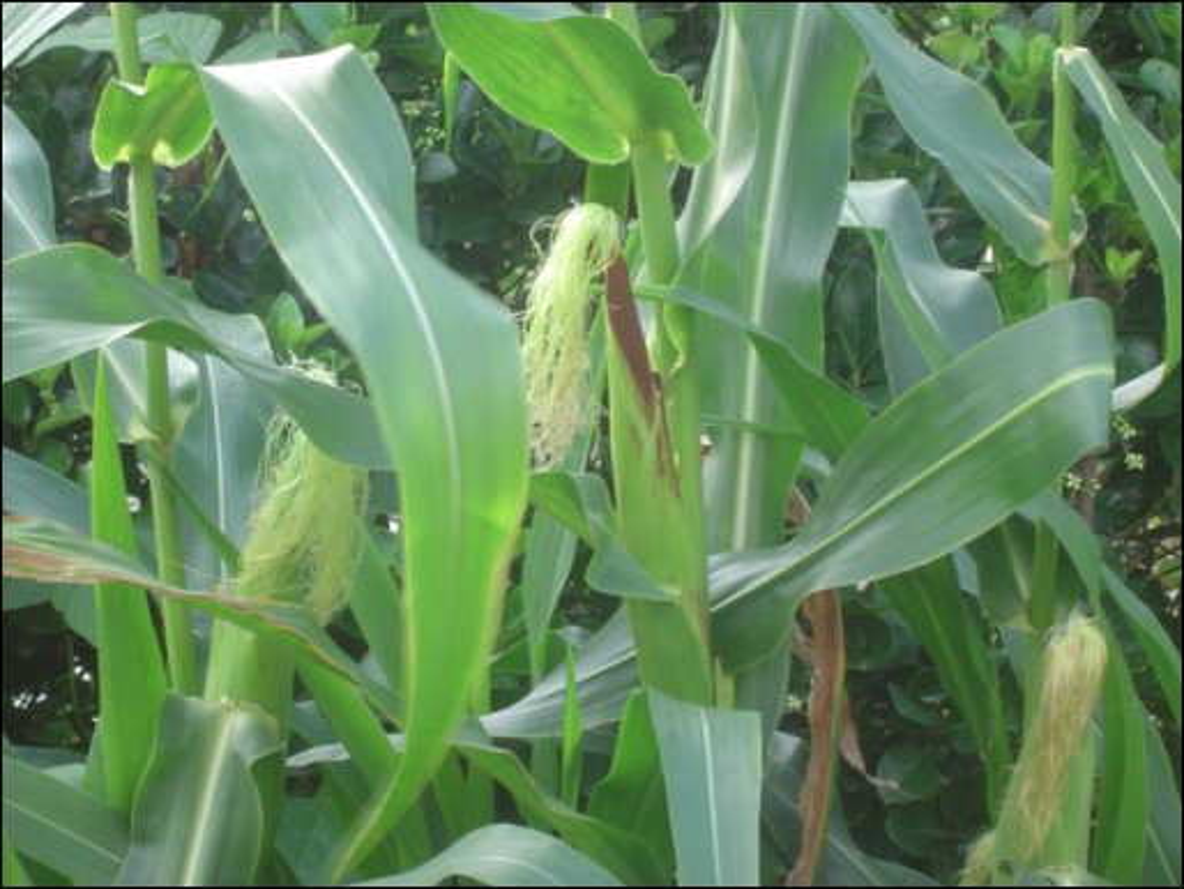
The corn leaf located at (123, 625) is it farther from camera than the long green leaf located at (404, 367)? Answer in JSON.
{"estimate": true}
From this vantage point, how far off is the spot at pixel (625, 459) (metres)? Answer in JSON.
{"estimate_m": 1.43}
The spot at pixel (844, 572) vs the spot at pixel (431, 595): is the first one nearer the camera? Answer in JSON.
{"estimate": false}
How far is the spot at pixel (134, 634) from where the picture was taken (metres)? Answer in JSON.
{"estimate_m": 1.44}
